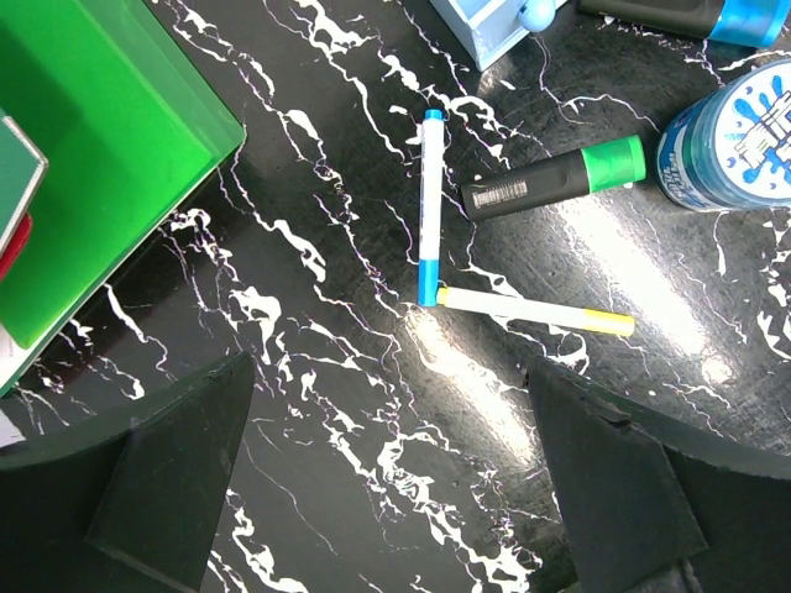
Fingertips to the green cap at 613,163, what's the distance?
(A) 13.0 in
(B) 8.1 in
B
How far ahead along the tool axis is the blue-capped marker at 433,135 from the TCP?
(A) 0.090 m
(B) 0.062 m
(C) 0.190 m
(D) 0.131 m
C
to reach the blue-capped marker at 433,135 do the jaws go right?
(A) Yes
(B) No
A
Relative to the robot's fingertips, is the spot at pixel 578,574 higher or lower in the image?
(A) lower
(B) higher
A
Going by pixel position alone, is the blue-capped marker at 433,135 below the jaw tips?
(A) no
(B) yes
A
